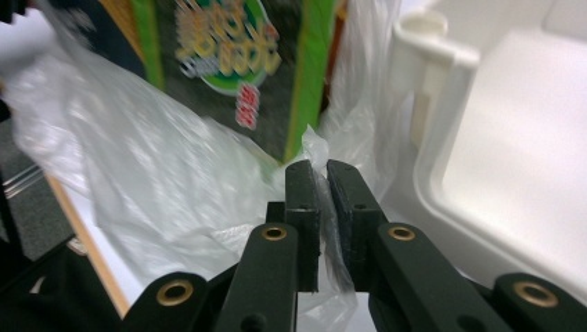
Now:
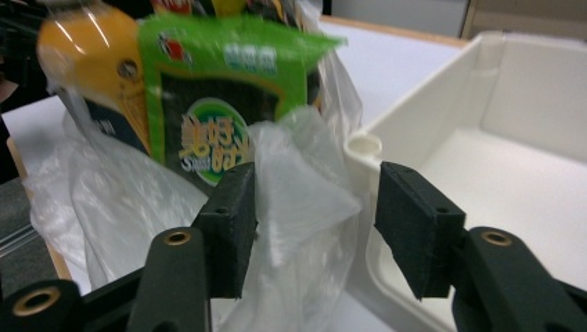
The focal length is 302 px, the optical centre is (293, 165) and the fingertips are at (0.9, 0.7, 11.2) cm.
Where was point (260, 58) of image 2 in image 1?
out of view
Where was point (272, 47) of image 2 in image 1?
out of view
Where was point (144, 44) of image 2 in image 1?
out of view
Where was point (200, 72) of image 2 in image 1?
out of view
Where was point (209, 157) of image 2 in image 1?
[215, 55]
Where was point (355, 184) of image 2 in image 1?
[398, 78]
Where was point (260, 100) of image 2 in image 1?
out of view
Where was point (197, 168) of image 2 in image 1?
[201, 72]
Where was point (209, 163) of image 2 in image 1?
[216, 65]
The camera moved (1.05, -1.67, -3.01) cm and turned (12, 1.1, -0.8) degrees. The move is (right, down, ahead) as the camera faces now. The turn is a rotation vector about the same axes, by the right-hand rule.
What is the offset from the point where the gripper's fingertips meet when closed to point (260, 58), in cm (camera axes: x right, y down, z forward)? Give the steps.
Same point in image 1: out of view, so can't triangulate
Estimated depth ~ 13.5 cm
Right of the camera = (x - centre x) * depth / focal length = (260 - 293) * 13.5 / 302 = -1.5 cm
Down from the camera = (y - centre y) * depth / focal length = (58 - 165) * 13.5 / 302 = -4.8 cm
From the fingertips = (right, down, depth) - fingertips = (-1.5, -4.8, 13.5) - (0.9, 0.7, 11.2) = (-2.4, -5.5, 2.3) cm
If I closed now, would that point be between the fingertips? no
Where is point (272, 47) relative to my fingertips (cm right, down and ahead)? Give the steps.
Same point in image 1: out of view, so can't triangulate
Estimated depth ~ 13.4 cm
Right of the camera = (x - centre x) * depth / focal length = (272 - 293) * 13.4 / 302 = -0.9 cm
Down from the camera = (y - centre y) * depth / focal length = (47 - 165) * 13.4 / 302 = -5.2 cm
From the fingertips = (right, down, depth) - fingertips = (-0.9, -5.2, 13.4) - (0.9, 0.7, 11.2) = (-1.8, -5.9, 2.2) cm
If I closed now, would that point be between the fingertips? no
